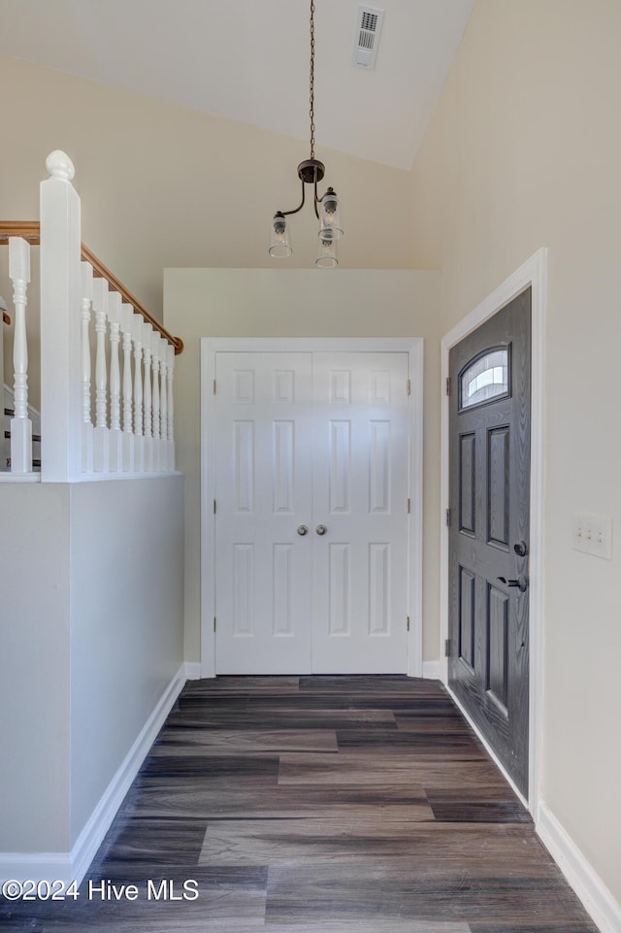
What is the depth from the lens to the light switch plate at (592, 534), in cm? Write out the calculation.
Opposite edges: (592, 515), (592, 556)
True span across the line of sight ≈ 11.9 cm
Apparent span = 556 − 515 = 41 px
Focal length ≈ 460 px
Distance from the camera = focal length × true span ÷ apparent span = 460 × 11.9 ÷ 41 = 133.5 cm
